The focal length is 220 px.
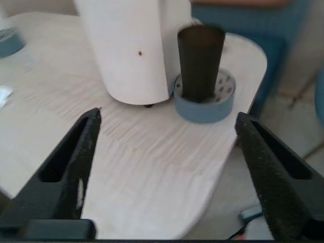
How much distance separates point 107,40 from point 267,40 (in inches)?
42.93

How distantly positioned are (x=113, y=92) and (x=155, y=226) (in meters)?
0.31

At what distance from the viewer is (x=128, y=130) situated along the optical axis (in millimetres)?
485

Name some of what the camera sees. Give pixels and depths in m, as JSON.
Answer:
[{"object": "cup", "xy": [200, 60], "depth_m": 0.376}]

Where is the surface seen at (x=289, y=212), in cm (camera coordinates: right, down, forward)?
(4.6, 3.3, 8.2)

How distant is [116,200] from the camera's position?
0.37 m

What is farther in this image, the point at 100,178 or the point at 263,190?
the point at 100,178

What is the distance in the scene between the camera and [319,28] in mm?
1149

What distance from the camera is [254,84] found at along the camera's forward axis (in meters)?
0.53

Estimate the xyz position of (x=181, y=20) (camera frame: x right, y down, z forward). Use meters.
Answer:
(0.035, -0.182, 0.405)

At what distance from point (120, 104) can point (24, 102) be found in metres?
0.29

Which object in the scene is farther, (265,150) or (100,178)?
(100,178)

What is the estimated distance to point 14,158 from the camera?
465 millimetres

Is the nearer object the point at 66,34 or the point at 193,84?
the point at 193,84

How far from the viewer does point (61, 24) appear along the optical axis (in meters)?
0.94

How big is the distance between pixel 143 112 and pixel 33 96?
34.6cm

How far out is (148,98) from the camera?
49.1 cm

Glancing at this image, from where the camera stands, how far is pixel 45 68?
2.363ft
